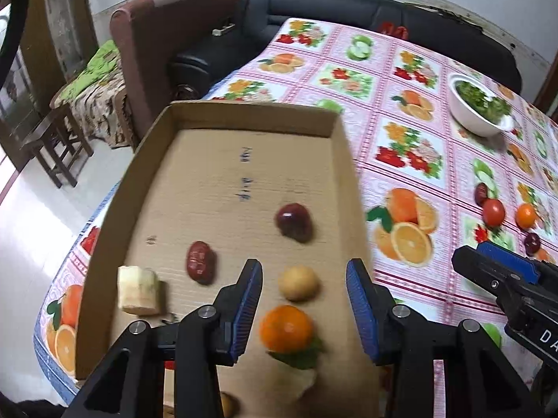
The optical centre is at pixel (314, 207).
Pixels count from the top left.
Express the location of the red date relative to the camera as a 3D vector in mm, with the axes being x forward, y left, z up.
(161, 74, -44)
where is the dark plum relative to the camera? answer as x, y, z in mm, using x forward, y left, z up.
(188, 7, -16)
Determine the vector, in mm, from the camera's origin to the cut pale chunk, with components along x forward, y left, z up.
(131, 113, -61)
